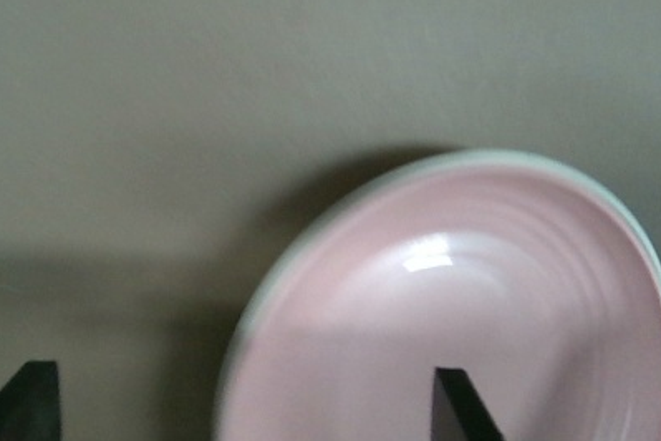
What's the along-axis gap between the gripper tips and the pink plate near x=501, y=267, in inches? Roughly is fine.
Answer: 3 inches
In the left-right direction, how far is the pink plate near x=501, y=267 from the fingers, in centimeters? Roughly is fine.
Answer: Right: 9 centimeters
